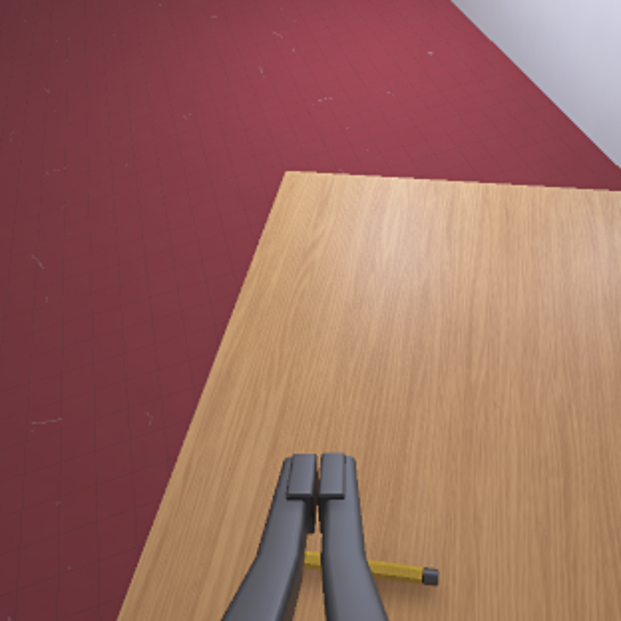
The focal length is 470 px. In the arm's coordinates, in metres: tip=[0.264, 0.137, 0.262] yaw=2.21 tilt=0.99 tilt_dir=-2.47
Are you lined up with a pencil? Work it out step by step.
Pencil: pixel (387, 570)
Where the gripper would land if lowered straight down: (362, 558)
Offset right in the image ≈ 0.015 m
Offset up in the image ≈ -0.008 m
Image right, in the arm's axes = (cos(yaw), sin(yaw)) = (cos(2.21), sin(2.21)) = (-0.597, 0.803)
Image up, in the arm's axes = (-sin(yaw), cos(yaw)) = (-0.803, -0.597)
Move = offset right · image right + offset up · image up = 0.015 · (-0.597, 0.803) + (-0.008) · (-0.803, -0.597) = (-0.003, 0.017) m
Goal = tip + move = (0.264, 0.137) + (-0.003, 0.017) = (0.261, 0.154) m
Length of the move = √((-0.003)² + 0.017²) = 0.017 m
Lined up (within 0.02 m)? 0.017 < 0.02, so yes
